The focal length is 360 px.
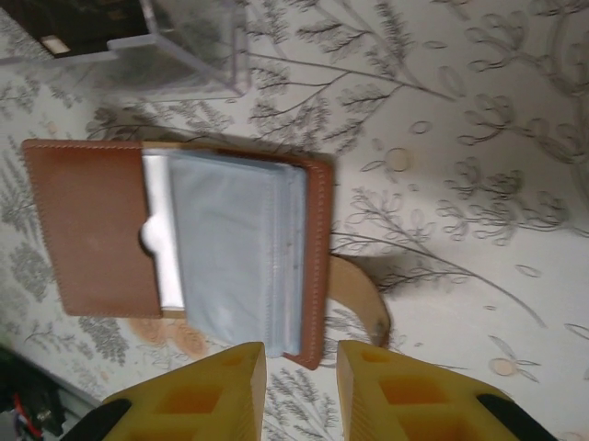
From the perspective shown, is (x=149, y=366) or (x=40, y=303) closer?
(x=149, y=366)

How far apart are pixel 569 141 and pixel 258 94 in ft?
0.367

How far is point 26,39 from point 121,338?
207mm

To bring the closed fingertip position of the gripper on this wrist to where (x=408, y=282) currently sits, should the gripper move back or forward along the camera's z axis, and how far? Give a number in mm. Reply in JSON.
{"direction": "forward", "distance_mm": 52}

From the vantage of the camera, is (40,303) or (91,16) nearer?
(91,16)

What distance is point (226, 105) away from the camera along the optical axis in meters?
0.160

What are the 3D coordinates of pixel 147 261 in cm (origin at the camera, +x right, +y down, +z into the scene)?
(-8.2, 2.3, 19.5)

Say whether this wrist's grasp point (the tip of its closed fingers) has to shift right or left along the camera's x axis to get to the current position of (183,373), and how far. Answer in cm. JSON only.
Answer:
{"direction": "left", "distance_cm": 2.5}

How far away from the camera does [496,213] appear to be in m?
0.122

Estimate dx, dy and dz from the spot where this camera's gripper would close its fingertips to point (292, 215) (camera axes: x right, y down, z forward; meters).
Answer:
(-0.003, -0.038, 0.057)

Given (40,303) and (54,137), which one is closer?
(54,137)

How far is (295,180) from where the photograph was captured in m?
0.145

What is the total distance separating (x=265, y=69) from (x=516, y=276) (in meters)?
0.123

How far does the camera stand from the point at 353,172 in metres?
0.142

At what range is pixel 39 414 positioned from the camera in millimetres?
382

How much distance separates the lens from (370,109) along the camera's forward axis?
132 mm

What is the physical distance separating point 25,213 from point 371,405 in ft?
1.044

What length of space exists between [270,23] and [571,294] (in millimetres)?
146

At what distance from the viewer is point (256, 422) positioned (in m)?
0.077

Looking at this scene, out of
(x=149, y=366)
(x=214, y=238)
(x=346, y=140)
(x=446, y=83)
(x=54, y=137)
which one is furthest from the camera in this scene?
(x=149, y=366)

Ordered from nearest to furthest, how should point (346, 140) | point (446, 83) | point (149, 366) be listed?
point (446, 83) < point (346, 140) < point (149, 366)

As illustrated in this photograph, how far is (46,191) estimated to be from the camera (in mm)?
180

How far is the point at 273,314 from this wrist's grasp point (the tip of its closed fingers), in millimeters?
77

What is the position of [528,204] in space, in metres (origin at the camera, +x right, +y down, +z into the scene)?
(0.076, -0.005, 0.117)

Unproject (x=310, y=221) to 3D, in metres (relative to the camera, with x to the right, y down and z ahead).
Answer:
(0.006, 0.001, 0.151)

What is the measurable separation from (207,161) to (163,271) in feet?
0.254

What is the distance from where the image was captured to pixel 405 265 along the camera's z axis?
0.472 feet
